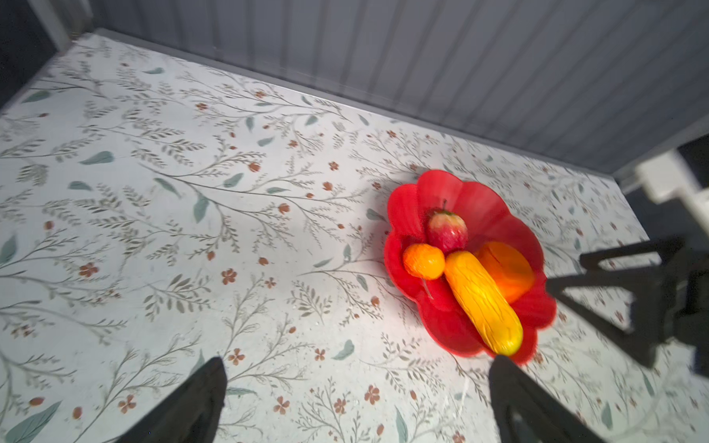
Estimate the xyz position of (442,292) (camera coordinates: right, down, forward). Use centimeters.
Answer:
(12.1, 9.0, 36.4)

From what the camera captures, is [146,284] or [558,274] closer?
[146,284]

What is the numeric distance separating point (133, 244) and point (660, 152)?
1030mm

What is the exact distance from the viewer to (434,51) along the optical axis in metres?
0.46

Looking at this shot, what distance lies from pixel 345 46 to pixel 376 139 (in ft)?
0.52

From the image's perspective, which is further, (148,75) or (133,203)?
(148,75)

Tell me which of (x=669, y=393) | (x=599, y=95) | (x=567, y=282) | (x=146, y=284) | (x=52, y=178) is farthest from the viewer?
(x=599, y=95)

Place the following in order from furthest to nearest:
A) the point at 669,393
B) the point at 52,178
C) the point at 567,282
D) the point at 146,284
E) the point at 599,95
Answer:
the point at 599,95, the point at 669,393, the point at 52,178, the point at 146,284, the point at 567,282

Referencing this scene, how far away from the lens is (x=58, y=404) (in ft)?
0.72

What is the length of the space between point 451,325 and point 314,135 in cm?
33.4

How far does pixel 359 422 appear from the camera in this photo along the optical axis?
27.1cm

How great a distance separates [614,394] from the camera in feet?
1.21

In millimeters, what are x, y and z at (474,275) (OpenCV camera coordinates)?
(146, 61, 323)

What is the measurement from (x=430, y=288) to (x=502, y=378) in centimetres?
27.9

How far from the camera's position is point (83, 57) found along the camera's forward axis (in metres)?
0.38

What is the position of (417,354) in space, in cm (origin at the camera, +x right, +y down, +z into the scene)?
(7.5, 14.8, 31.9)

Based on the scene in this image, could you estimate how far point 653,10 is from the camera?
402 millimetres

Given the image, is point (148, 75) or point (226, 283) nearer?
point (226, 283)

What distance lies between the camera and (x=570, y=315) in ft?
1.36

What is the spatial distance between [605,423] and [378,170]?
0.44 meters

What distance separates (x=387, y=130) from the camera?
0.50 meters

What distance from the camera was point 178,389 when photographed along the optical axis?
7.7 cm

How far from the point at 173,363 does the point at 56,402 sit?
0.08 m
